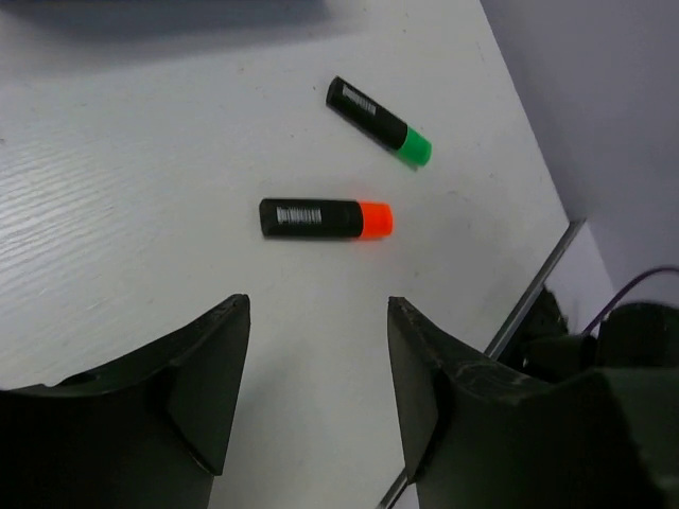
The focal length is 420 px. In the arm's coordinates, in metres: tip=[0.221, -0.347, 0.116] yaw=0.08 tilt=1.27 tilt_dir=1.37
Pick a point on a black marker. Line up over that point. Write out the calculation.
Black marker: pixel (345, 98)
Going straight down, the gripper lands at: (199, 328)
Offset right in the image ≈ 0.088 m
Offset up in the image ≈ 0.175 m
Image right, in the arm's axes = (cos(yaw), sin(yaw)) = (cos(0.08), sin(0.08)) = (0.997, 0.080)
Image up, in the arm's axes = (-sin(yaw), cos(yaw)) = (-0.080, 0.997)
Move = offset right · image right + offset up · image up = 0.088 · (0.997, 0.080) + 0.175 · (-0.080, 0.997) = (0.074, 0.182) m
Target = tip + move = (0.221, -0.347) + (0.074, 0.182) = (0.295, -0.165) m
Length of the move = √(0.074² + 0.182²) = 0.196 m
Lined up before the move (within 0.02 m)? 0.196 ≥ 0.02, so no
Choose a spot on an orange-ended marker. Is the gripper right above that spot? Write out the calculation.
Orange-ended marker: pixel (283, 216)
Going straight down, the gripper lands at: (199, 328)
Offset right in the image ≈ 0.041 m
Offset up in the image ≈ 0.070 m
Image right, in the arm's axes = (cos(yaw), sin(yaw)) = (cos(0.08), sin(0.08)) = (0.997, 0.080)
Image up, in the arm's axes = (-sin(yaw), cos(yaw)) = (-0.080, 0.997)
Move = offset right · image right + offset up · image up = 0.041 · (0.997, 0.080) + 0.070 · (-0.080, 0.997) = (0.035, 0.073) m
Target = tip + move = (0.221, -0.347) + (0.035, 0.073) = (0.256, -0.274) m
Length of the move = √(0.035² + 0.073²) = 0.081 m
Lined up (within 0.02 m)? 0.081 ≥ 0.02, so no
